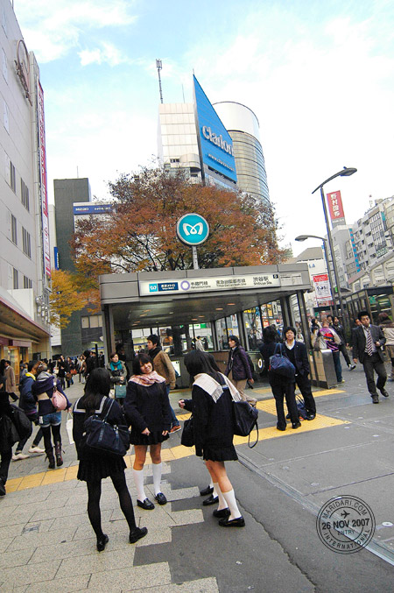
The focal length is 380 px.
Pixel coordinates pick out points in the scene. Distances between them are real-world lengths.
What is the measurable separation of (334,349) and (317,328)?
3.90ft

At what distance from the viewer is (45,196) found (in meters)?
29.8

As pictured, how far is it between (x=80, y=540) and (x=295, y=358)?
443 cm

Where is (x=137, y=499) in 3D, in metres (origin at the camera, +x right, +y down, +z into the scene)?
(-0.65, 2.19, 4.07)

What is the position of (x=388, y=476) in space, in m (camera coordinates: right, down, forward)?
(1.96, 1.83, 3.85)

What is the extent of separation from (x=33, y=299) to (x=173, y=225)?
11375 millimetres

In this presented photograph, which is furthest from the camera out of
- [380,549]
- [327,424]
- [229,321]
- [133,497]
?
[229,321]

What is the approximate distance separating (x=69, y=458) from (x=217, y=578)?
15.1 feet

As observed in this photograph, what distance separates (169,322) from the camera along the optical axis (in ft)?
67.6

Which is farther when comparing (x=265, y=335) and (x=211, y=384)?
(x=265, y=335)

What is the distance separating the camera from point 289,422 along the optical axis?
686cm

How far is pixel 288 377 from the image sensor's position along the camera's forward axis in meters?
6.17

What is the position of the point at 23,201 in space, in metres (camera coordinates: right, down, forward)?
(-11.36, -6.24, 24.62)

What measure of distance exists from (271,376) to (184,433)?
3096 mm

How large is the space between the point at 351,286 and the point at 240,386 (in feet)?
171

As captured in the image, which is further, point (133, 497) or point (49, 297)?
point (49, 297)

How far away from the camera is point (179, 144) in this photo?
78.1 metres

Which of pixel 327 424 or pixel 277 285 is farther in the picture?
pixel 277 285

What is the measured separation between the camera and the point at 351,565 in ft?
8.45

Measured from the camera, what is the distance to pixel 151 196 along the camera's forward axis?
2136 cm

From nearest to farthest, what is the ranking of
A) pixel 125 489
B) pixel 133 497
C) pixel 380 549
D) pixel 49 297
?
pixel 380 549 < pixel 125 489 < pixel 133 497 < pixel 49 297

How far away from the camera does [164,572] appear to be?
8.85 ft

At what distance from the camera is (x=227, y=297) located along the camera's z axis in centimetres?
1258
